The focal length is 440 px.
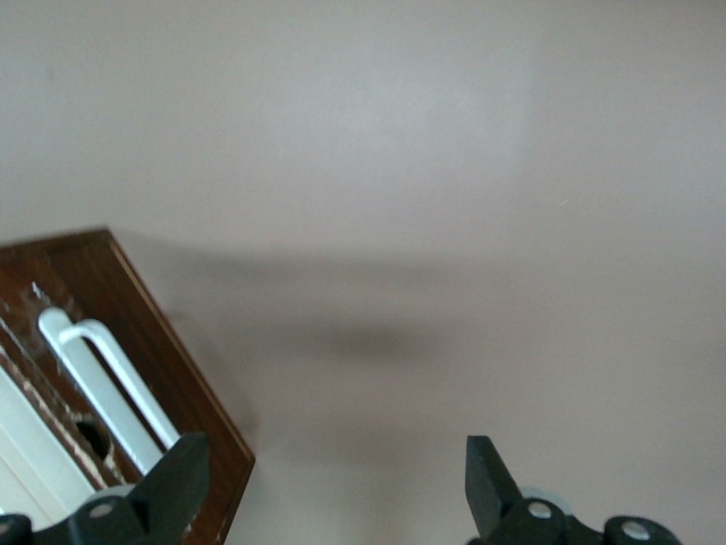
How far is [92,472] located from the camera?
0.343 meters

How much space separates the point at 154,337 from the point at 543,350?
47.5 cm

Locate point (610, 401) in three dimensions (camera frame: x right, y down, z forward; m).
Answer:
(0.324, 0.162, 0.579)

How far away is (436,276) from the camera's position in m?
0.540

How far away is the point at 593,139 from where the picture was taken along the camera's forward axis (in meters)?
0.496

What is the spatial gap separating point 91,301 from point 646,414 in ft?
2.230

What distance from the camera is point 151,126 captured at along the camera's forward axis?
500 millimetres

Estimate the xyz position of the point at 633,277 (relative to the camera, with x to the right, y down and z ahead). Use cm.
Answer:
(32.8, -0.1, 53.7)

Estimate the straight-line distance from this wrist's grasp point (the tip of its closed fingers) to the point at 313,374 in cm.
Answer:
42.6

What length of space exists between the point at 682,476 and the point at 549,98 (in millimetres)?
541

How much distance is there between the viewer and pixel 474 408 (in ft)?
1.911

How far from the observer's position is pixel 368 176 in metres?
0.513

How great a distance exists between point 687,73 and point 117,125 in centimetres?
63.9

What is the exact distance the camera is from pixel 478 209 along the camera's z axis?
51.7cm

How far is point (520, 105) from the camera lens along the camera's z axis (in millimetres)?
487

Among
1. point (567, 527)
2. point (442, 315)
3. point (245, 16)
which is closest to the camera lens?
point (567, 527)

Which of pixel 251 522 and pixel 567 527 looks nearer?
pixel 567 527

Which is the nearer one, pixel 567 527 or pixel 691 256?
pixel 567 527

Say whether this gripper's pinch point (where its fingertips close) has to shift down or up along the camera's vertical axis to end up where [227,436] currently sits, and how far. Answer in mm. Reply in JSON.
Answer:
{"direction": "down", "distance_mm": 147}

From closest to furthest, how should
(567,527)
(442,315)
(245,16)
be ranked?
(567,527) < (245,16) < (442,315)

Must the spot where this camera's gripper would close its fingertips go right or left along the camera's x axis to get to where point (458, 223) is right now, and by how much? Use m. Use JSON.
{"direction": "right", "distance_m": 0.122}

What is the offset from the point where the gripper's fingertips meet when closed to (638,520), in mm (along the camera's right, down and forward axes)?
(74, 3, -64)

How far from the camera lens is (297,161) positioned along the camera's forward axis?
515mm

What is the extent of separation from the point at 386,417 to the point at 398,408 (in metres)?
0.021

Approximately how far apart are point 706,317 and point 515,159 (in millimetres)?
321

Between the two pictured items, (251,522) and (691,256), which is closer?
(691,256)

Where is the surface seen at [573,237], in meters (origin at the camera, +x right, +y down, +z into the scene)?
(0.248, -0.049, 0.524)
